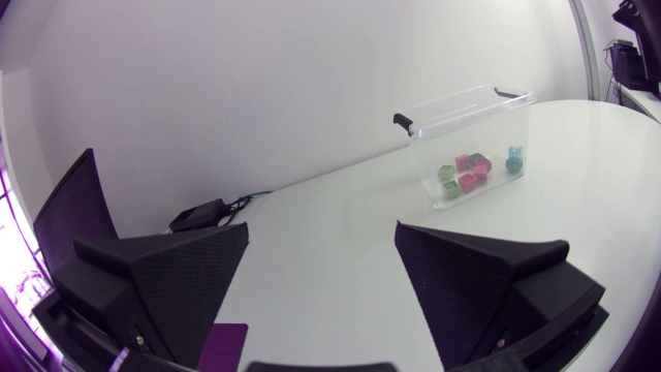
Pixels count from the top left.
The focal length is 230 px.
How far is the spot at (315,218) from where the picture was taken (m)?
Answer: 0.576
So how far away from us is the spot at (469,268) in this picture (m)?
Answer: 0.052
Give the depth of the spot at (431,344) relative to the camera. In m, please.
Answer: 0.194
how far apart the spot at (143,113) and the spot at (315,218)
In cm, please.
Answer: 84.5
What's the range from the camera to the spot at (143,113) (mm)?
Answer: 764
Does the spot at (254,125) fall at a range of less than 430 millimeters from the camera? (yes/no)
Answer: No.
